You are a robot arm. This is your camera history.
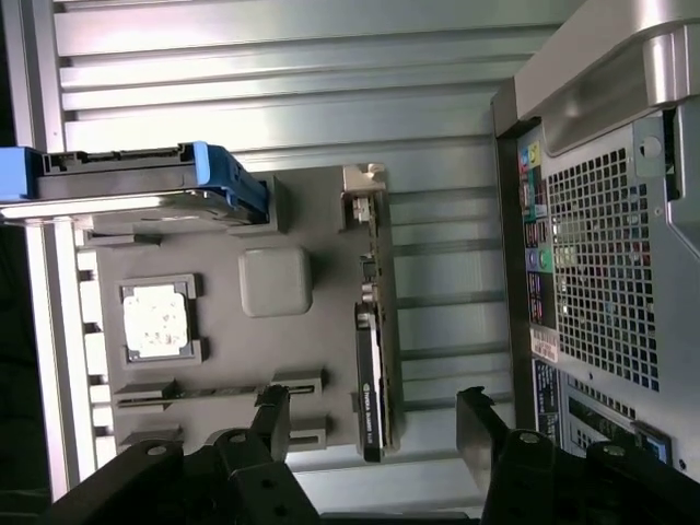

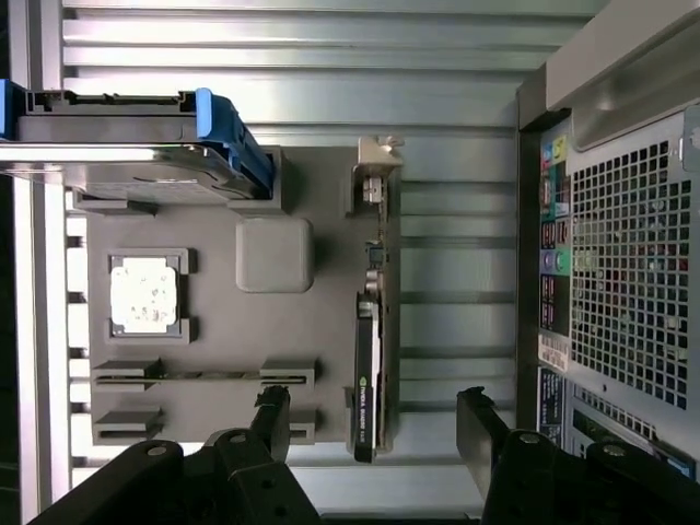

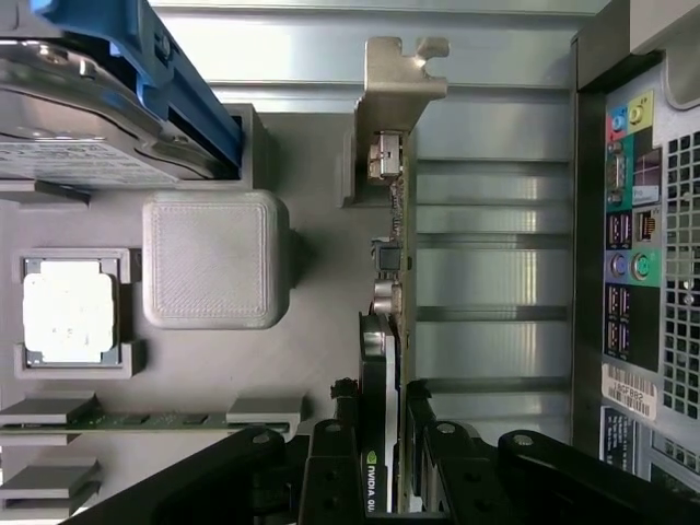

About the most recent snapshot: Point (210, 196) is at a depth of 8.5 centimetres.
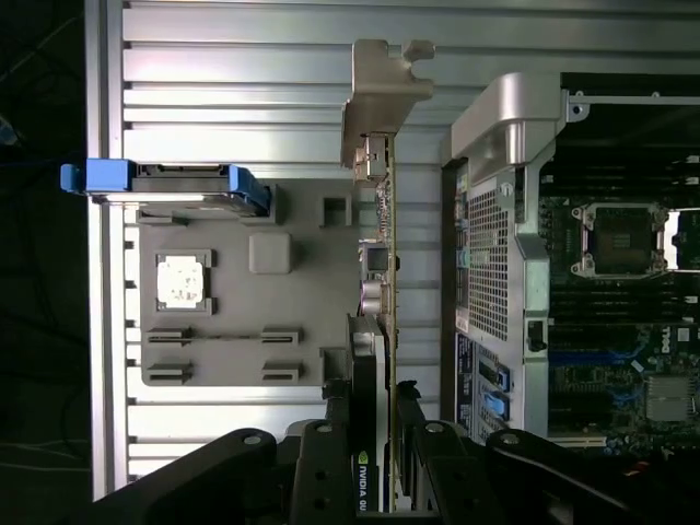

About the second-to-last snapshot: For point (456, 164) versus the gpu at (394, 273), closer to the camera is the gpu at (394, 273).
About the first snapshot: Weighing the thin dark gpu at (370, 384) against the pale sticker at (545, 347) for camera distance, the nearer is the thin dark gpu.
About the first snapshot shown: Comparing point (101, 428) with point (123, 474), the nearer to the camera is point (123, 474).
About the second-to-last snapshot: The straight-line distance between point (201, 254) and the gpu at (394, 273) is 8.4 centimetres.
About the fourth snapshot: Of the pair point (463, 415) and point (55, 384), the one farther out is point (55, 384).
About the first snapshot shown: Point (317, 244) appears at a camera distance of 31.8 centimetres.
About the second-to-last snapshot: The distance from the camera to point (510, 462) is 9.7 centimetres.
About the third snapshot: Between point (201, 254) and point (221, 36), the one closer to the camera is point (201, 254).
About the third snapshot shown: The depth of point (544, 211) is 23.1 centimetres.
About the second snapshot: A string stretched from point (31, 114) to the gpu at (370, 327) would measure 16.8 centimetres.
